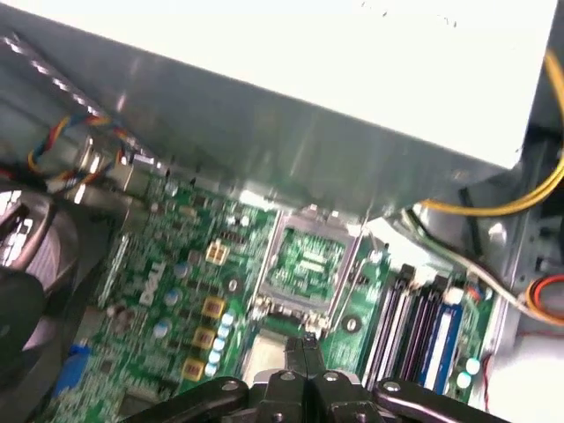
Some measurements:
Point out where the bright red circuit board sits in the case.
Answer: The circuit board is green, not red, and it lies beneath the large metal box.
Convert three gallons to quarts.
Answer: 12 quarts
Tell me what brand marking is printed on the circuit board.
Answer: The circuit board has the word DELL printed on it in pale letters.
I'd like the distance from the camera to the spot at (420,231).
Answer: 21.0 centimeters
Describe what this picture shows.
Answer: The picture shows the inside of a desktop computer, with a green motherboard, memory slots, colored wires and a large metal box, and a black gripper at the bottom edge.
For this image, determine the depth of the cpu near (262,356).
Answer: 20.0 centimeters
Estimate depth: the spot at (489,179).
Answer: 23.4 centimeters
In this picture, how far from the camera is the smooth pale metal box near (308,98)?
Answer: 7.8 centimeters
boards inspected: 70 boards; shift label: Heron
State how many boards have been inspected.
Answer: 70 boards
